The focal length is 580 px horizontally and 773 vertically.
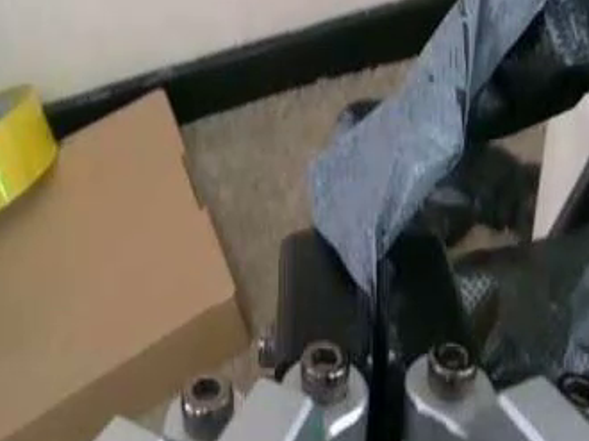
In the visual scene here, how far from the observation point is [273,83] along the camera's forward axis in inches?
21.73

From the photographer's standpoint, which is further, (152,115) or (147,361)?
(152,115)

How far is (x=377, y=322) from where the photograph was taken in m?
0.103

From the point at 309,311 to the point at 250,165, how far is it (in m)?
0.433

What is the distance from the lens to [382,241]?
0.111 metres

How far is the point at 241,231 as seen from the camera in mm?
502

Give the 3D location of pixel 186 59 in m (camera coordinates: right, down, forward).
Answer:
(-0.097, -0.110, 0.529)

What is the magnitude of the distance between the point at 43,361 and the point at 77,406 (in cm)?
3.4

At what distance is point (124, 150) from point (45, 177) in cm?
6.6

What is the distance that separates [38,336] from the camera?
411 millimetres

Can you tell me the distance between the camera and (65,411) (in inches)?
15.53

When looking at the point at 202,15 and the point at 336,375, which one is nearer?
the point at 336,375

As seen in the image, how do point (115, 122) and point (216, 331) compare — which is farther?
point (115, 122)

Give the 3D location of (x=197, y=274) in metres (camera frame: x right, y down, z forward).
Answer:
(-0.069, 0.029, 0.417)

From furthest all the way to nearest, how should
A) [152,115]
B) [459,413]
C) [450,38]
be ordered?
[152,115] > [450,38] > [459,413]

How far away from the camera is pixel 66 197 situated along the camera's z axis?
1.531ft

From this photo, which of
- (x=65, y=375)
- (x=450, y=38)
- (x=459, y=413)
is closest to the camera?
(x=459, y=413)

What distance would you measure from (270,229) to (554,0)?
1.283 ft

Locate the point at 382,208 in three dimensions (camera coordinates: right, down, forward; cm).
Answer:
(1.7, -0.2, 11.2)

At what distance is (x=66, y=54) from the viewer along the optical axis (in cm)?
50.7

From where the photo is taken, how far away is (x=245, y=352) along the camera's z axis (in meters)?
0.444

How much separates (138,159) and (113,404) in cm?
15.0

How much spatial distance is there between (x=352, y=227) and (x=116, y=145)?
1.342ft
